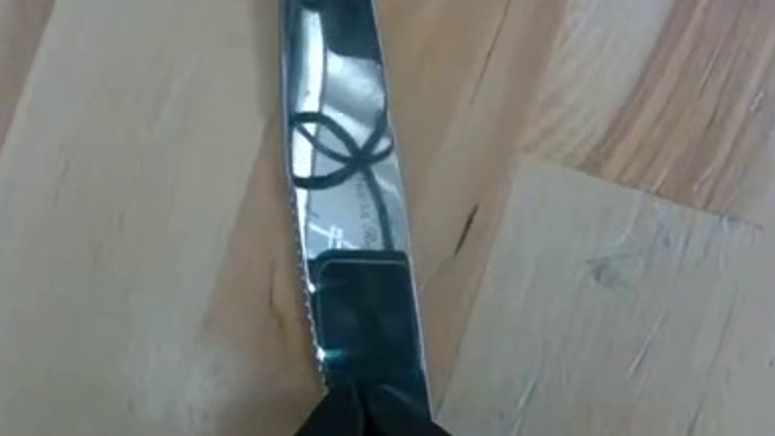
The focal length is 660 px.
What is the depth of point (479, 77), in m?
0.113
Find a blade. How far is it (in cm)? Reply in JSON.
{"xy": [340, 142], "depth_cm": 11.1}
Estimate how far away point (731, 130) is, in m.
0.111
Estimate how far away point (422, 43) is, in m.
0.113
